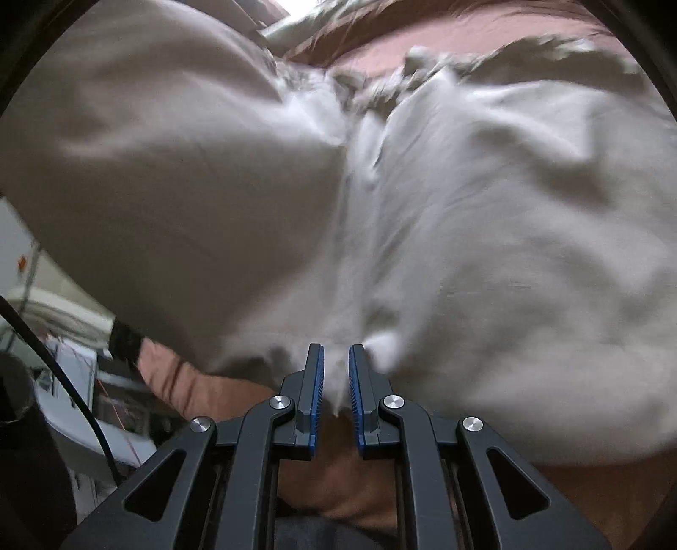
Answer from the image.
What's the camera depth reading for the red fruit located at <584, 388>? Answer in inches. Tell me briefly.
No red fruit in view, so I can't say.
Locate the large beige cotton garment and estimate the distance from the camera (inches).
<466, 220>, 3.7 in
